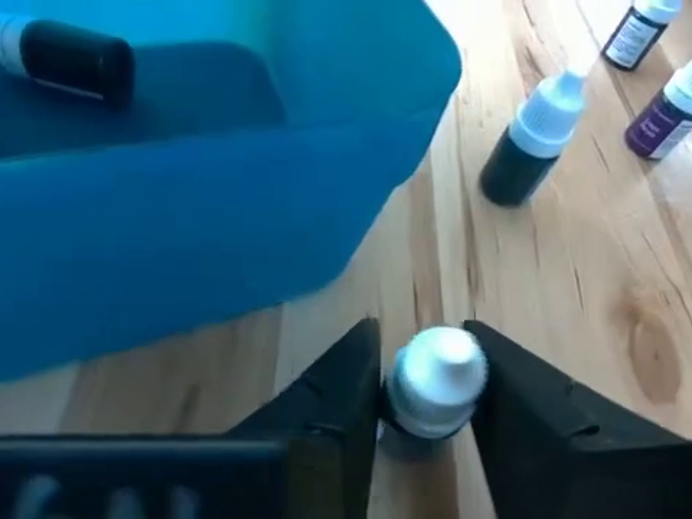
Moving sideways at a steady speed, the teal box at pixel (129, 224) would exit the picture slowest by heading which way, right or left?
right
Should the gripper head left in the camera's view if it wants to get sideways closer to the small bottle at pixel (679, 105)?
no
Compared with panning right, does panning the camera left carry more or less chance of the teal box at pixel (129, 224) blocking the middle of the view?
more
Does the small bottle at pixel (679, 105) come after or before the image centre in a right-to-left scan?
before
